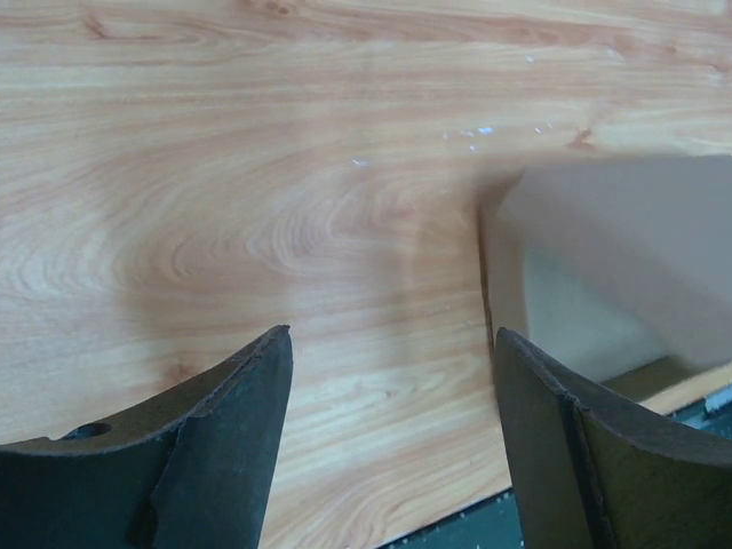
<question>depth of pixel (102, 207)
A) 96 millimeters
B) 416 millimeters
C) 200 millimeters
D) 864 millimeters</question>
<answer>C)</answer>
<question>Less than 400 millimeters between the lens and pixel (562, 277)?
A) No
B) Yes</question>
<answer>B)</answer>
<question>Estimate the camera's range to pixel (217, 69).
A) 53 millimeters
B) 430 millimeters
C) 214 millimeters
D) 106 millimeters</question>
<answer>C)</answer>
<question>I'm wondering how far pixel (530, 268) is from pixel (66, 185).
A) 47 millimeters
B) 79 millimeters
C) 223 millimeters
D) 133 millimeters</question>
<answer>C)</answer>
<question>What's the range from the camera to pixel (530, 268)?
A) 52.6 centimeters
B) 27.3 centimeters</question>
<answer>B)</answer>
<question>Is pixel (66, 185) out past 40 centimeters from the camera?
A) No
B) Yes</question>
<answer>A)</answer>
